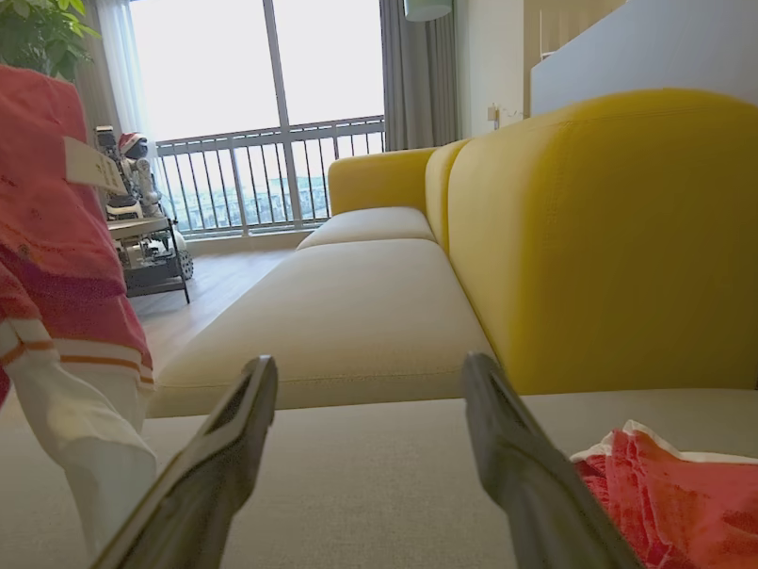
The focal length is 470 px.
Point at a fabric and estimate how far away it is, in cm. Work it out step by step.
Pixel: (359, 316)
Edges: (198, 333), (472, 315)
Size in pixels = √((472 - 198)² + (333 - 315)²) = 275 px
Real size ≈ 51.5 cm
Distance = focal length · real size / size in pixels = 470 · 51.5 / 275 = 88.0 cm
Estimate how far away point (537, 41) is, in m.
1.673
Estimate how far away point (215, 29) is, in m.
3.790
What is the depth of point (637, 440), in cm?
32.7
